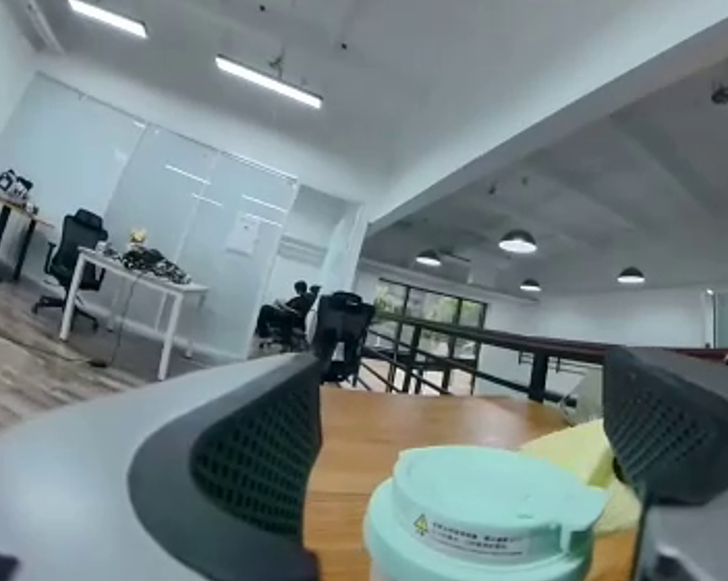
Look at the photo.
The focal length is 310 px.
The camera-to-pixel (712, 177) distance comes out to 2.58 m.
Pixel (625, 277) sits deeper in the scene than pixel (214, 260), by 0.66 m.
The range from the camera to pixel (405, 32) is 2.55 m.
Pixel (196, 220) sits 3.89 m from the camera.
